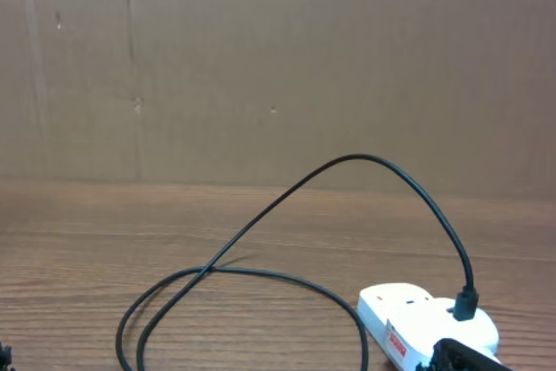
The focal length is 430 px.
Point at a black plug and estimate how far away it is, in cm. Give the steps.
Pixel: (468, 296)
Opposite edges: (462, 320), (470, 288)
Size in pixels = √((470 − 462)² + (320 − 288)²) = 33 px
Real size ≈ 2.3 cm
Depth = focal length × real size ÷ size in pixels = 430 × 2.3 ÷ 33 = 30.0 cm
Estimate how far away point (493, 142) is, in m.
0.577
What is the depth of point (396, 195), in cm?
60.5
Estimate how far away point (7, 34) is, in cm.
57.1
